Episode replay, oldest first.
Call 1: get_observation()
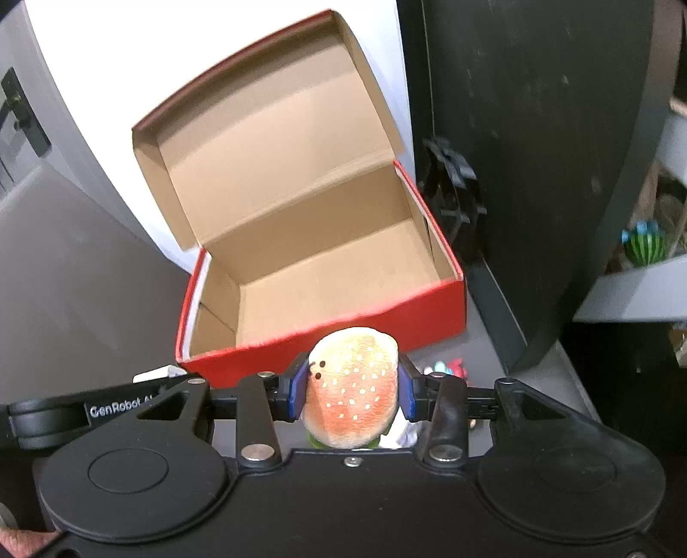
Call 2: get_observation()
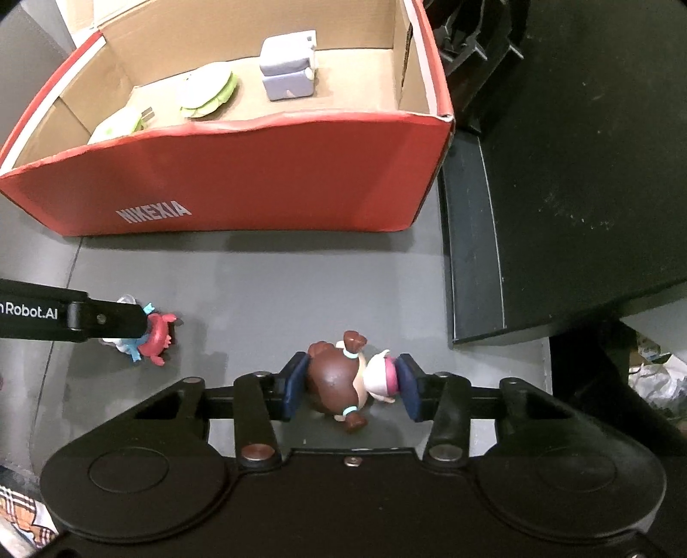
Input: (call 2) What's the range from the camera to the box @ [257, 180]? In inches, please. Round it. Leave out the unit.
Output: 5
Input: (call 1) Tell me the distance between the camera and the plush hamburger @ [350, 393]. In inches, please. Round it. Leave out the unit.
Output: 4
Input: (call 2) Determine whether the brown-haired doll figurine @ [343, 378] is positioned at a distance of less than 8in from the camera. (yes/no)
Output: yes
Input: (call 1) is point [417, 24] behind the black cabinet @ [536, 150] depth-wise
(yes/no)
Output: yes
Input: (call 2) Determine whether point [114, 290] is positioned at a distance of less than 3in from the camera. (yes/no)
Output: no
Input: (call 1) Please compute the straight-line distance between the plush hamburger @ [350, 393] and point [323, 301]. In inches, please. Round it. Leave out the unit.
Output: 12
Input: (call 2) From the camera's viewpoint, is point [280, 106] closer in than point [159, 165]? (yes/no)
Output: no
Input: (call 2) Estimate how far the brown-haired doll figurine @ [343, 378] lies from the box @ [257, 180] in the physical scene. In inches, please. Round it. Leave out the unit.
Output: 4
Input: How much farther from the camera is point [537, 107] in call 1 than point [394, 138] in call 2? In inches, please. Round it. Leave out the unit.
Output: 3
